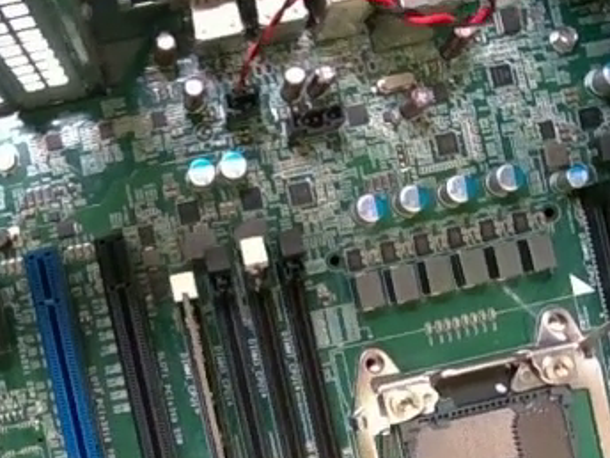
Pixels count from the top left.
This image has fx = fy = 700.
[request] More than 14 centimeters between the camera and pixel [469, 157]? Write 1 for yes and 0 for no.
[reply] 1
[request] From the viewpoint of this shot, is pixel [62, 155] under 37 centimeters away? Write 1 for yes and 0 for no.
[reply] 1
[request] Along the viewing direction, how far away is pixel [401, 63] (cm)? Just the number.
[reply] 22
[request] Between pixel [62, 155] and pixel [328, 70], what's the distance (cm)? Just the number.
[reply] 8
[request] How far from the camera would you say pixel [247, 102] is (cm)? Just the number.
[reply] 20
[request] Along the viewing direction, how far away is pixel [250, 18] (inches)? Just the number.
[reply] 8
